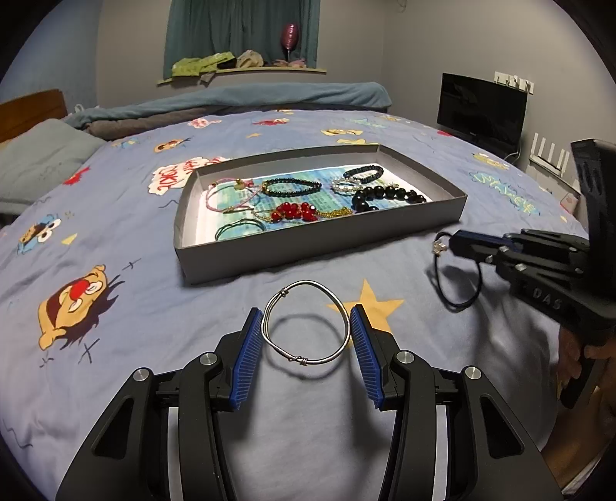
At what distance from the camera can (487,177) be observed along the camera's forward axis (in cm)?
38.2

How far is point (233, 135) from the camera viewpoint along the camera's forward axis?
0.564 metres

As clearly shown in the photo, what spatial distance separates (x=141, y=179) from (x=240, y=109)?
32.91 inches

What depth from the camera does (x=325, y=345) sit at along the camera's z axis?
0.134 metres

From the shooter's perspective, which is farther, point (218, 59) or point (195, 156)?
point (218, 59)

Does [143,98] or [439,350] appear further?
[143,98]

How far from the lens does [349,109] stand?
110.7cm

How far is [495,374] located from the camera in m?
0.109

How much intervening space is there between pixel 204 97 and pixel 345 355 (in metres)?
1.206

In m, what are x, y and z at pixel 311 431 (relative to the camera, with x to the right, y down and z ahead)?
(0.001, 0.089, 0.095)

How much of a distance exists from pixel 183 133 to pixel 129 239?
1.984 feet

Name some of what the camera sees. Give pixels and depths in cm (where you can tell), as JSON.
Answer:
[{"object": "grey shallow box", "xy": [308, 252], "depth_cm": 18.6}, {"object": "silver wire bangle", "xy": [305, 321]}, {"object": "black cord bracelet", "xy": [458, 274]}, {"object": "dark monitor", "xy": [480, 108], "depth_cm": 102.6}, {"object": "blue cartoon-print bedsheet", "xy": [153, 308], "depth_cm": 14.2}]

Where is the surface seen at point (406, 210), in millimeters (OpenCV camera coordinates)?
(86, -39, 194)

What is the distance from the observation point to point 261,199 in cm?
27.2

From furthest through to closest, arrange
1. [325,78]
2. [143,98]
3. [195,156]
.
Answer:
[325,78]
[143,98]
[195,156]

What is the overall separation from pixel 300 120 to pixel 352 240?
72.9cm

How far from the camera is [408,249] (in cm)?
19.8

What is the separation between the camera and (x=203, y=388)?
6.1 cm
